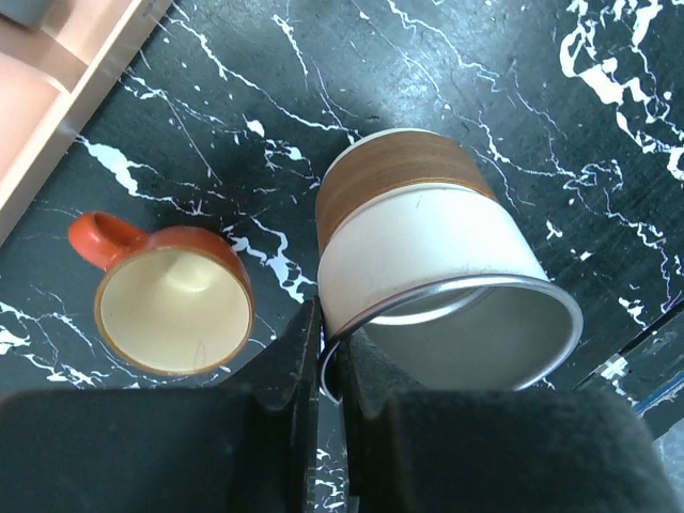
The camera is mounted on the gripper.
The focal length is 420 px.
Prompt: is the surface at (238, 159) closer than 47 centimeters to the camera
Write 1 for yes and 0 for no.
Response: 1

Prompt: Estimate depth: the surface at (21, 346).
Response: Somewhere near 23.0 centimeters.

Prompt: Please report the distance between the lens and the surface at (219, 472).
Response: Estimated at 3.2 centimeters.

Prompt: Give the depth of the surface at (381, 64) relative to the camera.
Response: Close to 19.6 centimeters.

